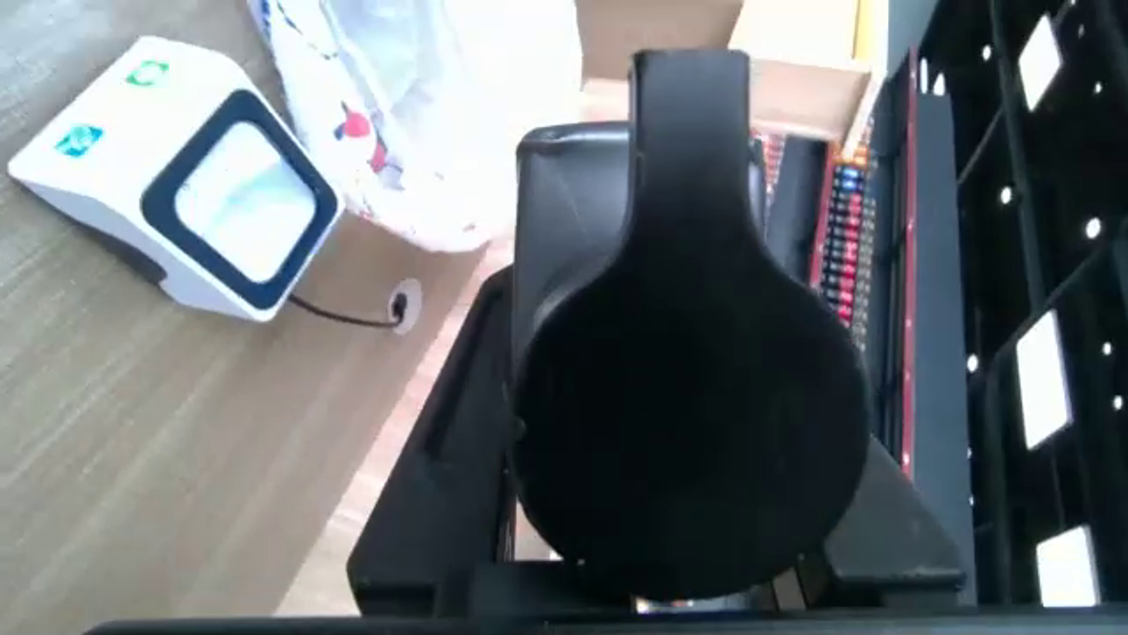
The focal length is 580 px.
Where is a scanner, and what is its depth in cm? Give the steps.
Position in the image: (194, 194)
Endpoints: (134, 248), (255, 87)
Apparent span = sqrt((255 - 134)^2 + (248 - 87)^2) = 201 px
True span ≈ 9.3 cm
Distance from the camera = focal length * true span / apparent span = 580 * 9.3 / 201 = 26.8 cm
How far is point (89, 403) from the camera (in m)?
0.296
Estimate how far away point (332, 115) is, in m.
0.321
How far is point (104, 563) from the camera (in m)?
0.323
